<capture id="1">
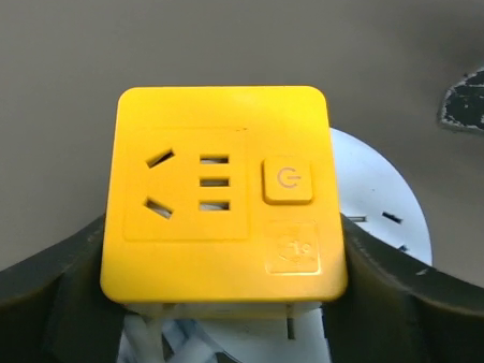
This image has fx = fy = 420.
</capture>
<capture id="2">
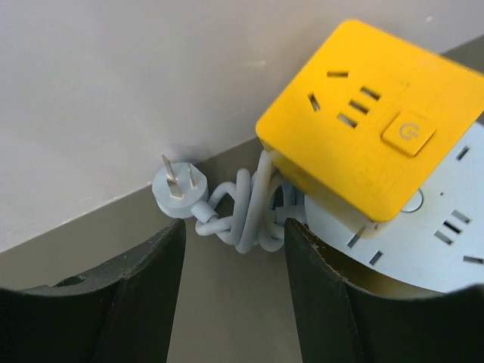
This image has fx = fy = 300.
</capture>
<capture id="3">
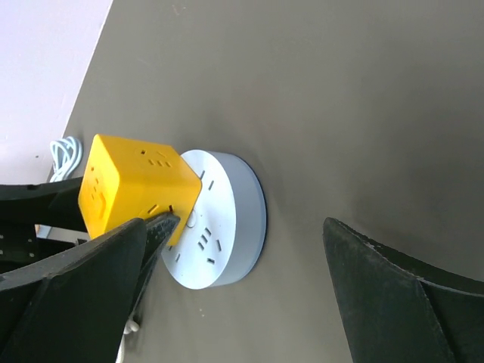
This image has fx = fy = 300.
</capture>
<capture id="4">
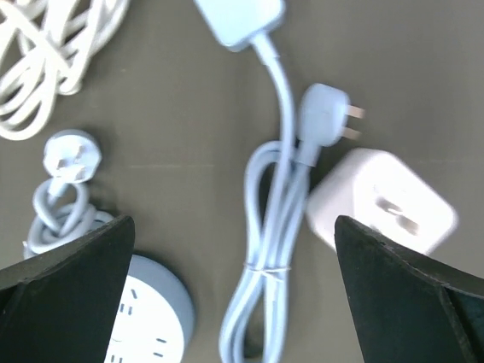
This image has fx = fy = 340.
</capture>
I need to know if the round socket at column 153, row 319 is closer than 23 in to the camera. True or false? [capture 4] True.
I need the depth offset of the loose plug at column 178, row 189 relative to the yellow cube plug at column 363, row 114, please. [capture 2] Roughly 3.7 in.
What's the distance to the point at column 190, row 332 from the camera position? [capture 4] Roughly 10.0 in.
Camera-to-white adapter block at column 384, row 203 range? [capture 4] The depth is 6.9 in.
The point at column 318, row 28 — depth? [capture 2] 5.4 in or so.
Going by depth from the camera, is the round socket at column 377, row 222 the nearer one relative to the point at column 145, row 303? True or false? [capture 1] False.
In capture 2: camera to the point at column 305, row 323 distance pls The point at column 305, row 323 sits about 4.1 in away.
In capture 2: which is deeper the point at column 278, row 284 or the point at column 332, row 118 the point at column 278, row 284
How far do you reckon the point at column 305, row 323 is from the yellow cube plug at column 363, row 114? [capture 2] Close to 3.1 in.
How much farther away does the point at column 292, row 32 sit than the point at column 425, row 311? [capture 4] 5.6 in more distance.
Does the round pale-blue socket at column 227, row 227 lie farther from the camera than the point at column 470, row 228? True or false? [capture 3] True.
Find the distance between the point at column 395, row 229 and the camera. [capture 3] 5.6 in or so.
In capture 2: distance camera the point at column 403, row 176 Its depth is about 3.8 in.
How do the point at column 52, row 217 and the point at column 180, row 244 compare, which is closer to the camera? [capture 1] That's the point at column 180, row 244.
